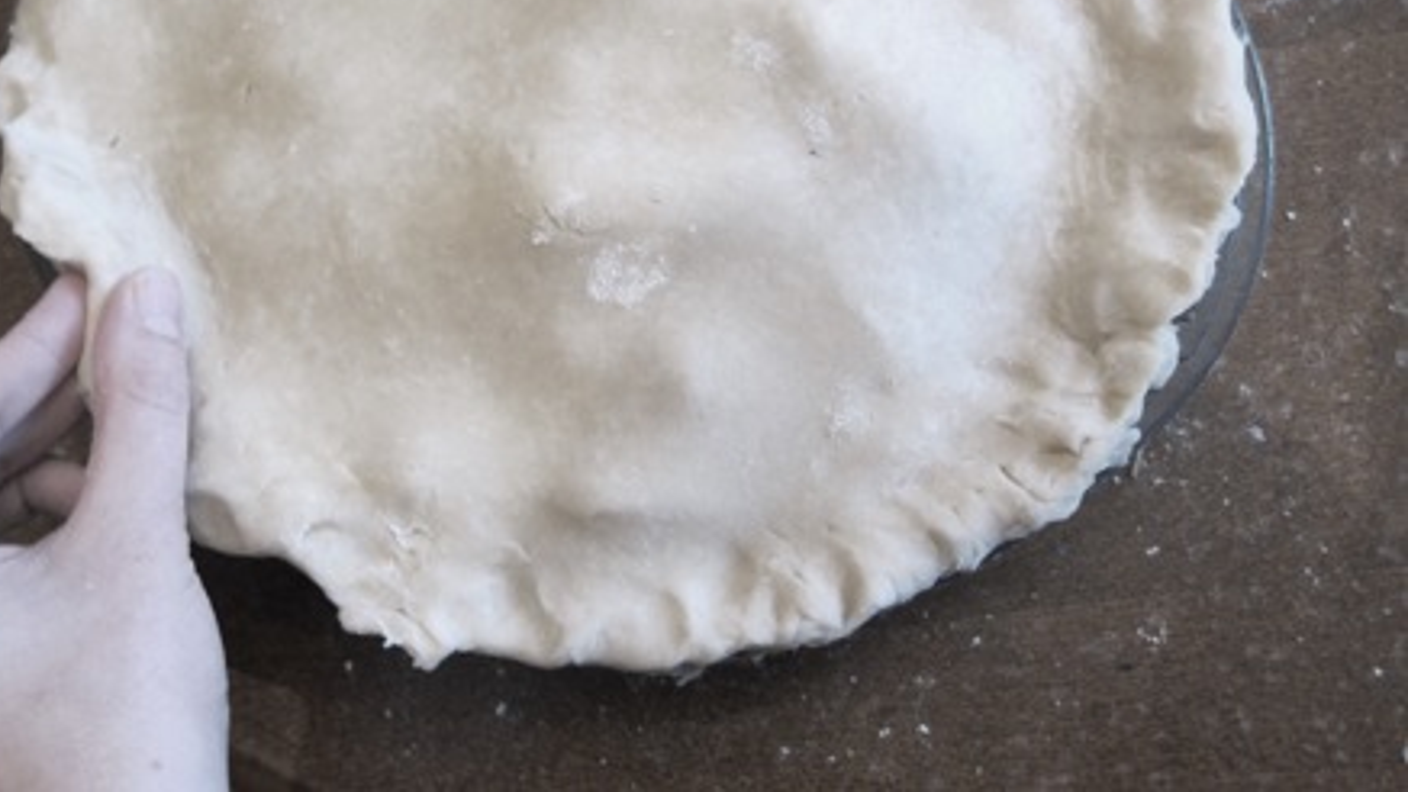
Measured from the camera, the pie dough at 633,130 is 48.2 cm away.
